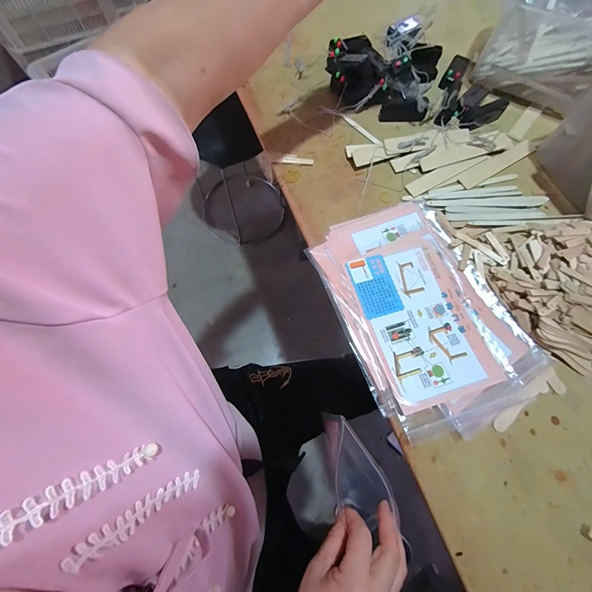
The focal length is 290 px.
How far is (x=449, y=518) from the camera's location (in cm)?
32.4

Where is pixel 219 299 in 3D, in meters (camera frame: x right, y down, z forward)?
(-0.304, 0.015, 1.156)

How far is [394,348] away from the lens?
38.1cm

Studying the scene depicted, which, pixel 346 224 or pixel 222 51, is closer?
pixel 222 51

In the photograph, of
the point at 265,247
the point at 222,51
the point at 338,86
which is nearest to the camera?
the point at 222,51

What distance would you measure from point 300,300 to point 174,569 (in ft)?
3.18

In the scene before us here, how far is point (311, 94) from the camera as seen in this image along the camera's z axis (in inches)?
20.30

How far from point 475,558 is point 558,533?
102 millimetres

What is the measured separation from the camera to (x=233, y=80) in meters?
0.29

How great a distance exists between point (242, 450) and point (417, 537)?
2.816 ft

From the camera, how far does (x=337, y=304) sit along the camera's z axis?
15.82 inches

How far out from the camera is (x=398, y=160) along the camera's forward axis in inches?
18.90

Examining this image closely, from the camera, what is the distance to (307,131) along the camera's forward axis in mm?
499

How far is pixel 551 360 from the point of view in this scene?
373 millimetres

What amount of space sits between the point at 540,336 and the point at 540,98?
44.7 cm

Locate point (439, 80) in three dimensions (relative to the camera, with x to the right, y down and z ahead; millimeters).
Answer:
(271, -407, 551)

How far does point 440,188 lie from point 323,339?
71.8 centimetres

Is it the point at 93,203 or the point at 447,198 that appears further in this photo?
the point at 447,198

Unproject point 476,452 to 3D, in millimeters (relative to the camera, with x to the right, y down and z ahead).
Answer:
(215, 187, 348)

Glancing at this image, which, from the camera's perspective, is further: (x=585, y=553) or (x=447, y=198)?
(x=447, y=198)

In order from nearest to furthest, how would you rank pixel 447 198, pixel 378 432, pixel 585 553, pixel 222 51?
pixel 222 51
pixel 585 553
pixel 447 198
pixel 378 432

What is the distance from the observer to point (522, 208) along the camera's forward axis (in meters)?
0.45

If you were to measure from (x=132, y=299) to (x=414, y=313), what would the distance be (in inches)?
13.29
